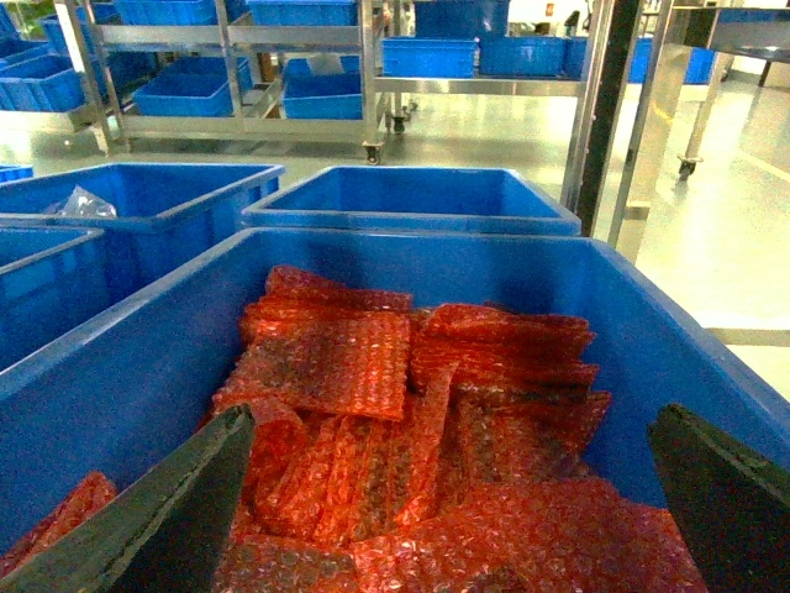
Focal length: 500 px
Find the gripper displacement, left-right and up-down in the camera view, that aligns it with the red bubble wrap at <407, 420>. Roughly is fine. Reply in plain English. Shift 8 mm left and 172 mm down.
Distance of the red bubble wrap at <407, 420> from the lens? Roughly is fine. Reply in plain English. Approximately 347 mm.
